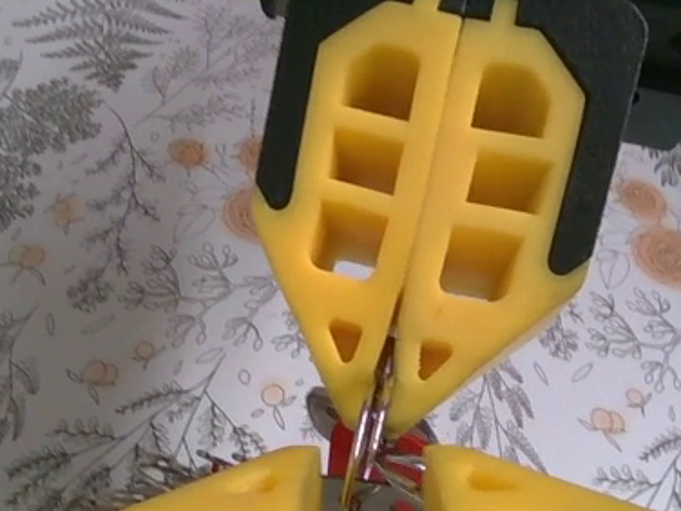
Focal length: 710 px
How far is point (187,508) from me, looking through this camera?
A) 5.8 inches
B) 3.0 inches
B
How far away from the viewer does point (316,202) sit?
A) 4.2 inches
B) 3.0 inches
A
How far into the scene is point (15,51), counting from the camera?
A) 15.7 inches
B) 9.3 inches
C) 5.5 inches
A
